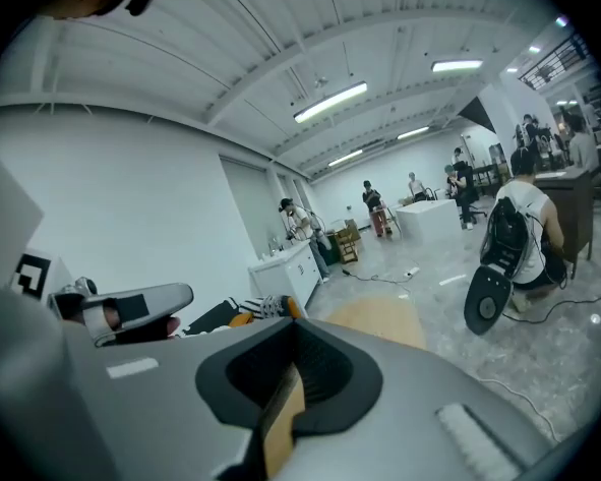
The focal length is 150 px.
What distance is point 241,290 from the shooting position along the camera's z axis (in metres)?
1.51

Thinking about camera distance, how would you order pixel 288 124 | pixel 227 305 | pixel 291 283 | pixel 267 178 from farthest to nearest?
pixel 267 178 → pixel 288 124 → pixel 291 283 → pixel 227 305

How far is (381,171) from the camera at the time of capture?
4325 mm

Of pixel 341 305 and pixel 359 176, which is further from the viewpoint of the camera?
pixel 359 176

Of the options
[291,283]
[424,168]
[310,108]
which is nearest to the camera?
[291,283]

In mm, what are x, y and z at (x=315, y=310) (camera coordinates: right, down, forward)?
(196, 870, 1787)

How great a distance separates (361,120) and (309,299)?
403.1 centimetres

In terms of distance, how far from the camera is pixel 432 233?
2099mm

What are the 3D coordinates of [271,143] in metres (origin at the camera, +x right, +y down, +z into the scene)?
(-0.610, -2.089, 2.948)

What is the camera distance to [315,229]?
2519mm

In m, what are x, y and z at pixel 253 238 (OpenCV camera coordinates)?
(-0.718, -0.033, 2.272)

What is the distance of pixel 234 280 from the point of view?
146.8 cm

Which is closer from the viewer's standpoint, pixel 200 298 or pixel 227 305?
pixel 200 298

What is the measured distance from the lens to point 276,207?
11.020 feet

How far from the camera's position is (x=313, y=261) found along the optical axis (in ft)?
7.91

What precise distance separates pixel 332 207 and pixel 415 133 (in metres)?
3.71

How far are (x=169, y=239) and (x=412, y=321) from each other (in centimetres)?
165.8

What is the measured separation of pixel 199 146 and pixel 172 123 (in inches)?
17.94

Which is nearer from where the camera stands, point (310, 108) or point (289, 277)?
point (289, 277)

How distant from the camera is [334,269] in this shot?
115.25 inches

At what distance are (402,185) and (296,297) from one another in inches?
187.34

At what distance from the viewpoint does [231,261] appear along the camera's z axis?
151.7 centimetres

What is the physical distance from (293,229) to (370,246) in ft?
6.71
